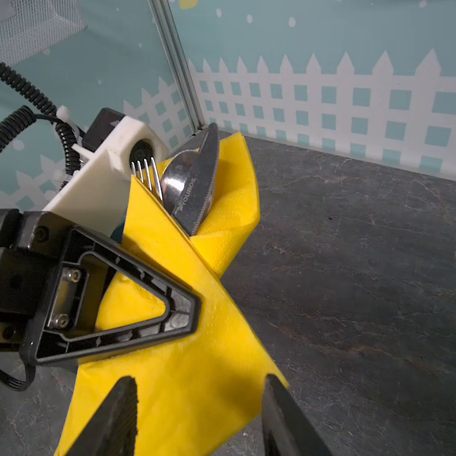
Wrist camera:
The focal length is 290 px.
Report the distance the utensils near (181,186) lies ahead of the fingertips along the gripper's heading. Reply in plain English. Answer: The gripper's remaining advance to be level with the utensils near (181,186) is 3.5 inches.
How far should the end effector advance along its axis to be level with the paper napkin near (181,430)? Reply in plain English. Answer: The forward distance from the fingertips along the approach axis to the paper napkin near (181,430) is 0.4 inches.
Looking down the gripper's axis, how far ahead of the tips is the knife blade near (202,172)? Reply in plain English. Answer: The approach-axis offset between the TCP and the knife blade near (202,172) is 3.4 inches.
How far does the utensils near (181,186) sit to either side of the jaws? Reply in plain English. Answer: The lateral offset of the utensils near (181,186) from the gripper fingertips is 0.3 inches to the left.
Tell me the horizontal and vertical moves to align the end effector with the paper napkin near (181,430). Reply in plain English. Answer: You point straight at the paper napkin near (181,430) after moving 0.2 inches to the left and 1.4 inches down.
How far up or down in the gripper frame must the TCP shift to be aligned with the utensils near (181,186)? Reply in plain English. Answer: Viewed through the wrist-mounted camera, the utensils near (181,186) are displaced vertically from the gripper's boresight by 1.5 inches up.
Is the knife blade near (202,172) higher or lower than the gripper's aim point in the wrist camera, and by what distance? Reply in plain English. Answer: The vertical component of the knife blade near (202,172)'s offset from the gripper axis, in the wrist image, is 1.8 inches up.
